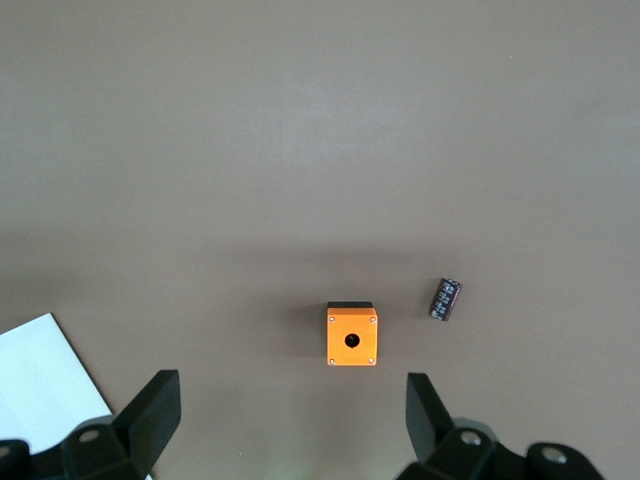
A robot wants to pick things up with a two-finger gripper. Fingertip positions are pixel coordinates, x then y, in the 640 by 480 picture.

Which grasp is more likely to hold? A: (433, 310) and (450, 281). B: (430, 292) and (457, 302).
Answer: B

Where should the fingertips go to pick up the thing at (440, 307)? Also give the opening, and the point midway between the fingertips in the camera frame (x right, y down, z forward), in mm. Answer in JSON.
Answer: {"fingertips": [[433, 322], [453, 270]], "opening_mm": 89, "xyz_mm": [189, 87, 604]}

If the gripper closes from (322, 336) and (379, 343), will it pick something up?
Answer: Yes

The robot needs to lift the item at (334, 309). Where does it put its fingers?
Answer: [[321, 331], [380, 331]]

